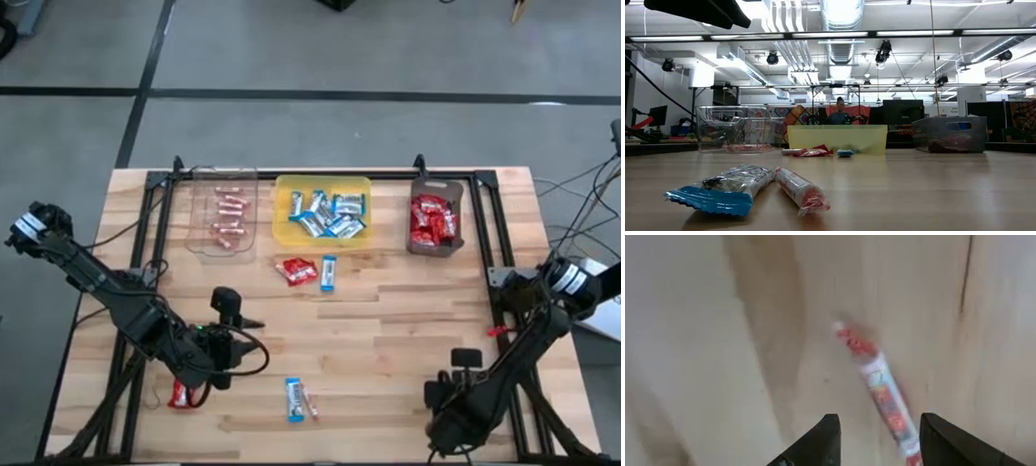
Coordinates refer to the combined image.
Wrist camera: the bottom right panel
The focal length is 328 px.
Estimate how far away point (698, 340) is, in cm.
11.9
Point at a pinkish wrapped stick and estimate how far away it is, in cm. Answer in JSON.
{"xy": [884, 394], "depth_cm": 14.6}
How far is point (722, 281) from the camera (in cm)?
10.8
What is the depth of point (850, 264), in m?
0.111
